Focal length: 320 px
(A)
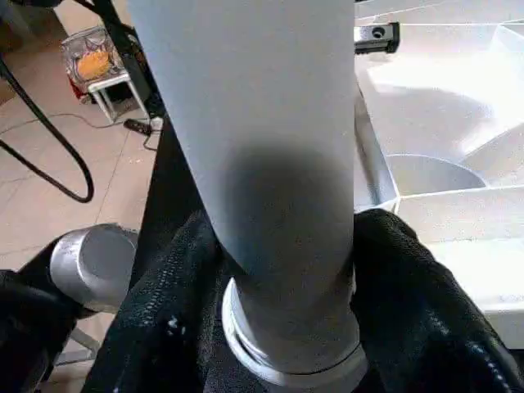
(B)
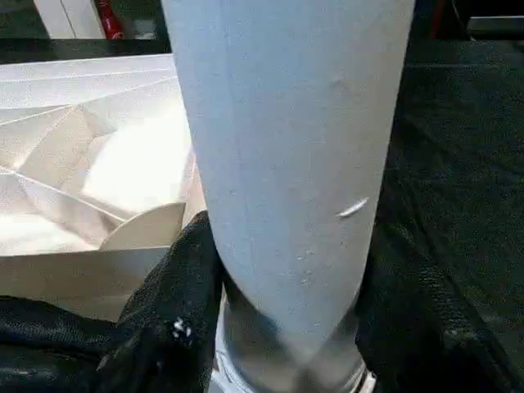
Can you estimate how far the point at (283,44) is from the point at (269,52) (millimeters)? 2 millimeters
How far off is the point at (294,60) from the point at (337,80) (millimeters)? About 7 millimeters.
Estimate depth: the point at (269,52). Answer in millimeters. I'd estimate 46 millimeters.
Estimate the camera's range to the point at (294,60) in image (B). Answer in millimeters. Close to 47 millimeters.
